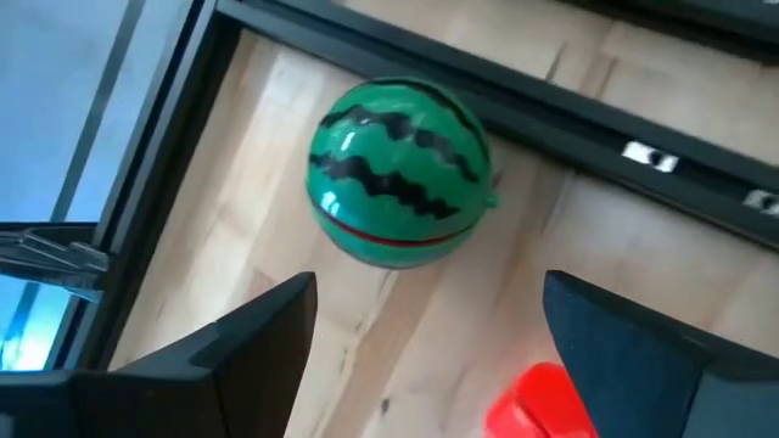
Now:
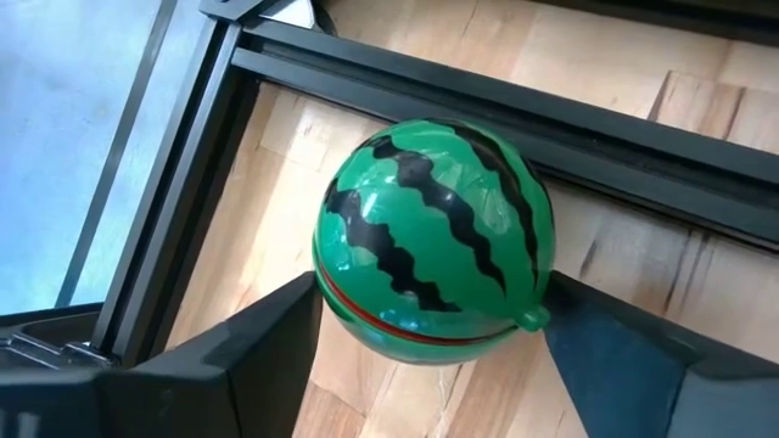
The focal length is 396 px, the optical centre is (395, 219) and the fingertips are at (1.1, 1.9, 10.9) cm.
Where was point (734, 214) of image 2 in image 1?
[596, 155]
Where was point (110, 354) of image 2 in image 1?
[108, 252]
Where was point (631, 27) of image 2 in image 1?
[540, 3]
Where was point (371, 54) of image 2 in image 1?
[334, 9]
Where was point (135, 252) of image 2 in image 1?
[127, 176]
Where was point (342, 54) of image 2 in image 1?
[310, 8]
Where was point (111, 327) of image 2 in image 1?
[108, 232]
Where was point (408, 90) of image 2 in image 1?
[362, 43]
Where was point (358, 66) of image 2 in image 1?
[322, 19]
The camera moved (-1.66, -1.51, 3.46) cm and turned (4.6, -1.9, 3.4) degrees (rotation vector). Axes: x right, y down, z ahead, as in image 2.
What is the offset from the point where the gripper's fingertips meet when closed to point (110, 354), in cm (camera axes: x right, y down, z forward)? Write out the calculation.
Same point in image 1: (108, 252)
Lens distortion: small
With the camera's turn undone = (108, 252) rotated by (-4.6, 1.9, -3.4) degrees = (128, 300)
Shift in y = 300 - 354 = -54 px
Pixels from centre = 300 - 219 = 81 px
Depth = (focal length * move down - pixels from centre * move ahead) / shift = (396 * (-1.51) - 81 * 3.46) / (-54) = (-597.96 - 280.26) / (-54) = -878.22 / (-54) = 16.3 cm
Right of the camera ≈ -11.9 cm
Down from the camera ≈ 5.7 cm
Offset = (right, down, depth) - fingertips = (-11.9, 5.7, 16.3) - (1.1, 1.9, 10.9) = (-13.0, 3.8, 5.4) cm
Between the fingers? no
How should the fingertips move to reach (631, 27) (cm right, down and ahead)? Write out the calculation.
Same point in image 1: (540, 3)
Lens distortion: small
With the camera's turn undone = (540, 3) rotated by (-4.6, 1.9, -3.4) degrees = (537, 32)
Shift in x = 537 - 631 = -94 px
Pixels from centre = 537 - 395 = 142 px
Depth = (focal length * move right - pixels from centre * move ahead) / shift = (396 * (-1.66) - 142 * 3.46) / (-94) = (-657.36 - 491.32) / (-94) = -1148.68 / (-94) = 12.2 cm
Right of the camera = (x - centre x) * depth / focal length = (631 - 395) * 12.2 / 396 = 7.3 cm
Down from the camera = (y - centre y) * depth / focal length = (27 - 219) * 12.2 / 396 = -5.9 cm
Offset = (right, down, depth) - fingertips = (7.3, -5.9, 12.2) - (1.1, 1.9, 10.9) = (6.2, -7.8, 1.3) cm
Between the fingers? no
